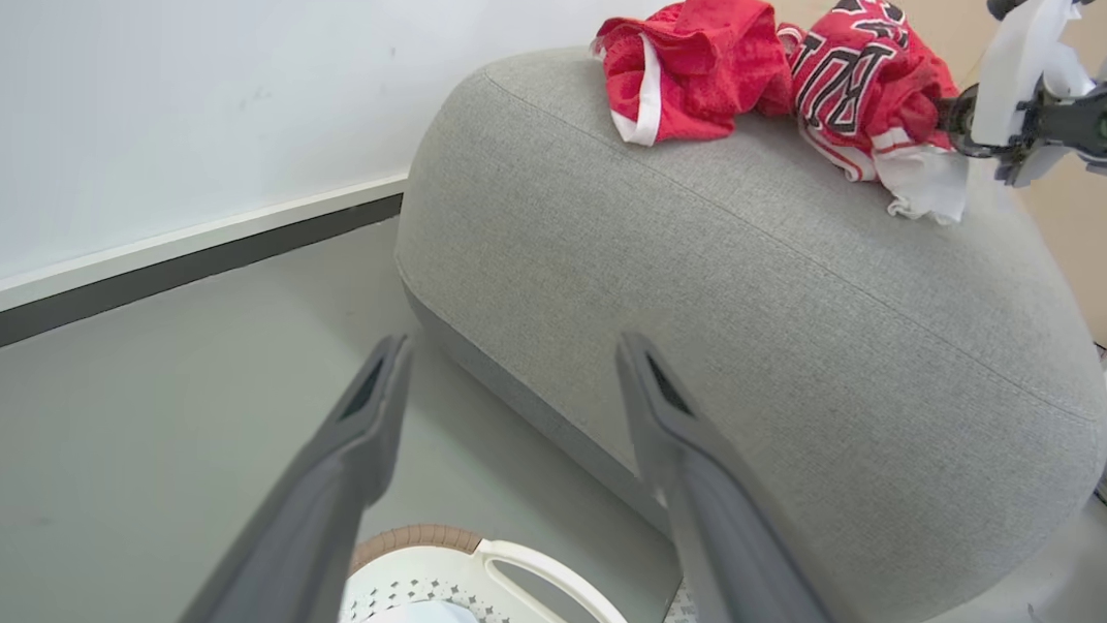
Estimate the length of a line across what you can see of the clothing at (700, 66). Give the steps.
Actual size: about 12.3 cm
Edge pixels: (607, 94), (781, 43)
Size in pixels = sqrt((781 - 607)^2 + (94 - 43)^2) = 181 px
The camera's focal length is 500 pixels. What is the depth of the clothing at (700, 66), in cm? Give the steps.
Depth = focal length * actual size / size in pixels = 500 * 12.3 / 181 = 34.0 cm
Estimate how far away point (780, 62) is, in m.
0.346
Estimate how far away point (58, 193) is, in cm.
42.5
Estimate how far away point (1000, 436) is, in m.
0.276
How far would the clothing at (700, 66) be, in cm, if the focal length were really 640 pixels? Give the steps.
Depth = focal length * actual size / size in pixels = 640 * 12.3 / 181 = 43.5 cm
